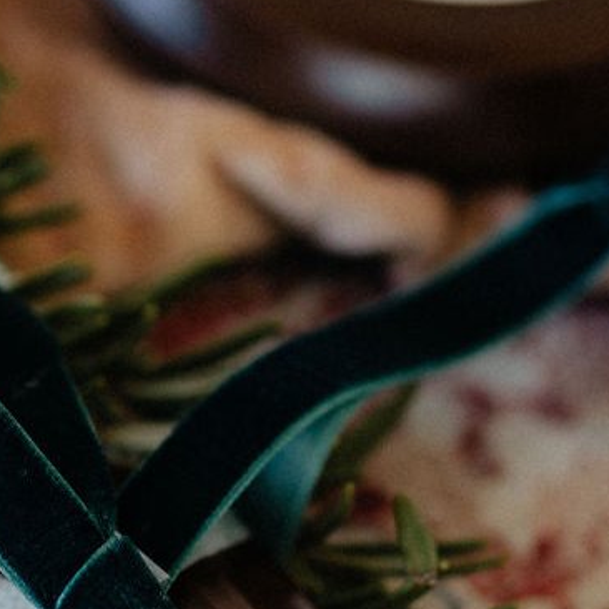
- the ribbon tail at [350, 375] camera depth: 22 centimeters
